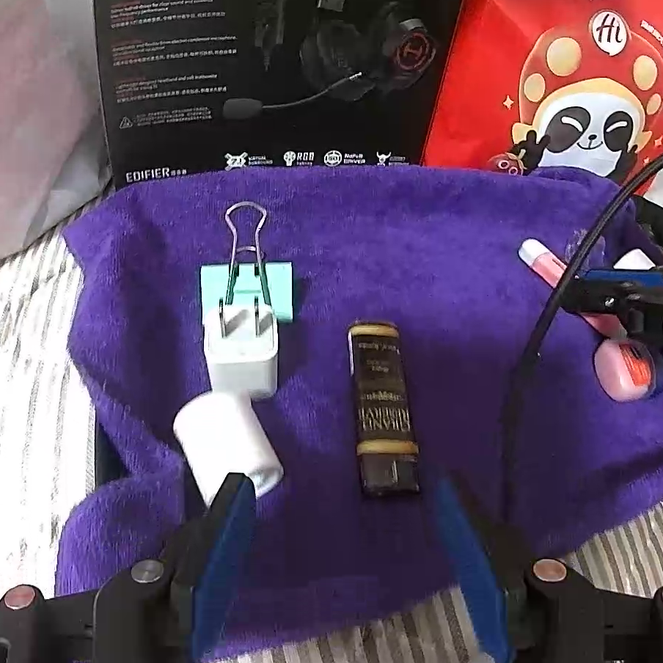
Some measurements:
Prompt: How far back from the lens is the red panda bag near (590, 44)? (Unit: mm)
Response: Approximately 205 millimeters.

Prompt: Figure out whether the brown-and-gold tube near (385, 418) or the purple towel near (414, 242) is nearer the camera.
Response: The brown-and-gold tube.

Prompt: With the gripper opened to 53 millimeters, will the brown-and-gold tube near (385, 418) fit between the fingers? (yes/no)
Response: Yes.

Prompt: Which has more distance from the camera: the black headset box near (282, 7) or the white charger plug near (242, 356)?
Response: The black headset box.

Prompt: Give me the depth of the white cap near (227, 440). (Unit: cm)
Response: Approximately 13.9 centimeters.

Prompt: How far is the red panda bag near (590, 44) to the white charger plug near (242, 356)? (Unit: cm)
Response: Approximately 29.0 centimeters.

